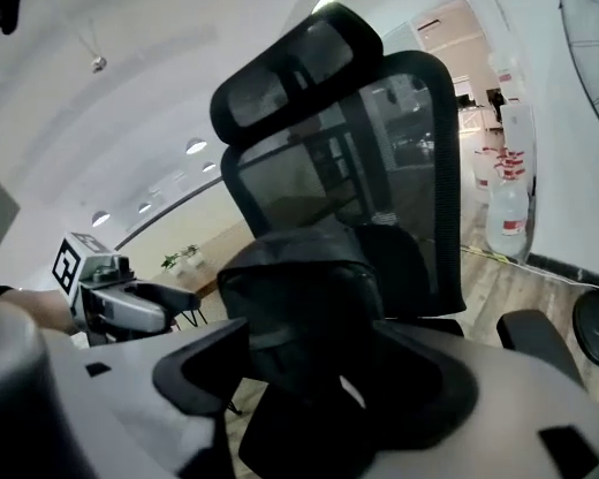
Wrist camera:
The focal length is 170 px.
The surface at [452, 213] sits 23.3 cm from the camera.
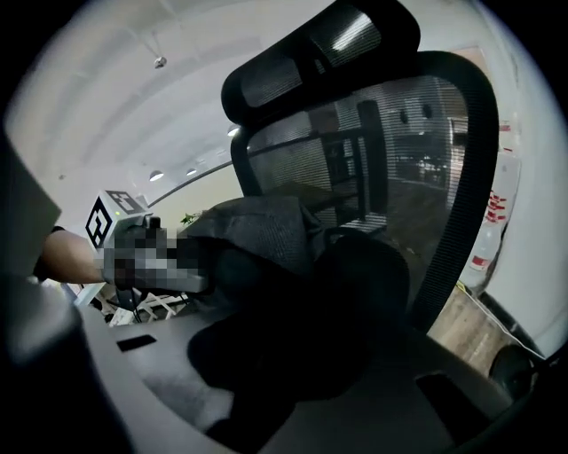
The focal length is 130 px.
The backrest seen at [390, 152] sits 14.8 cm from the camera.
